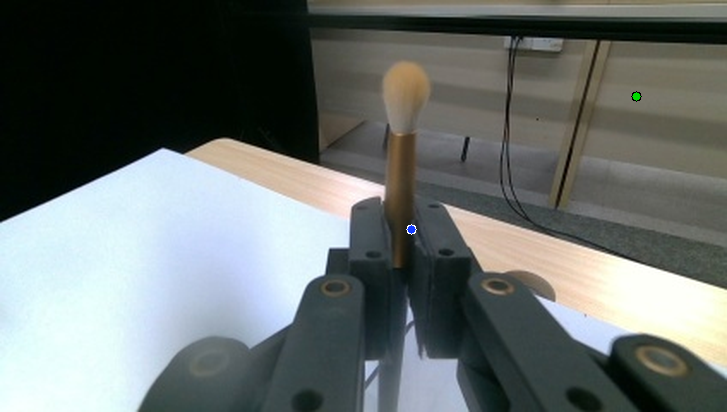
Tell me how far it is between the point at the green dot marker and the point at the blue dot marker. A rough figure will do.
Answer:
~134 centimetres
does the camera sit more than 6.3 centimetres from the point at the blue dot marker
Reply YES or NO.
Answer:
YES
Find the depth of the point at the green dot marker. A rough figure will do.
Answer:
~111 centimetres
